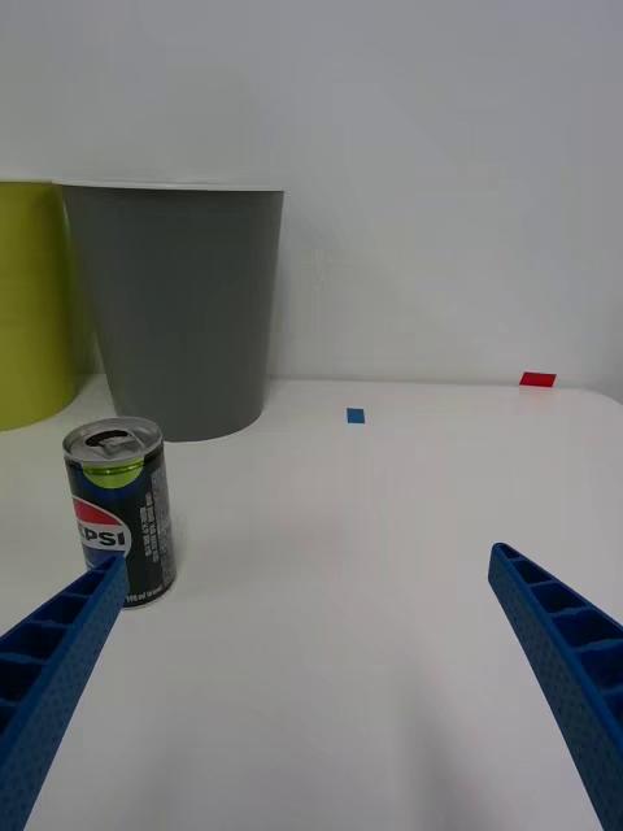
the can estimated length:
0.113 m.
